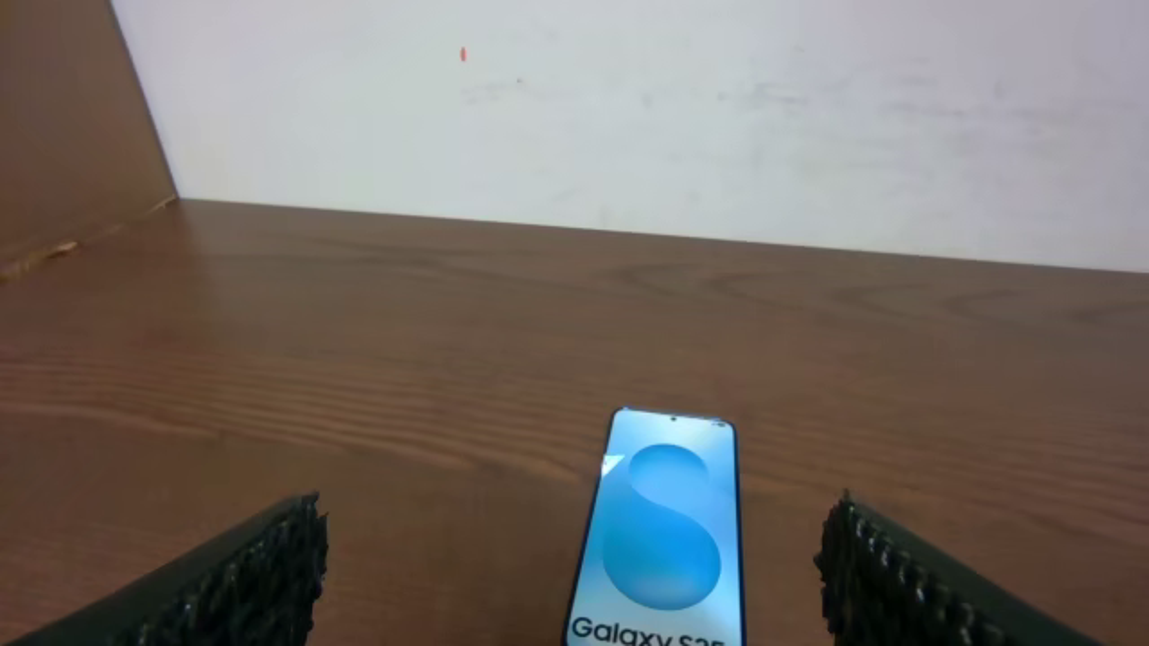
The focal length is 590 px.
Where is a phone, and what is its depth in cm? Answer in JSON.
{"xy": [656, 598], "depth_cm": 25.4}
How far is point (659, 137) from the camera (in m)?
0.57
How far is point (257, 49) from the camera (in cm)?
57.4
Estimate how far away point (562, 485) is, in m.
0.32
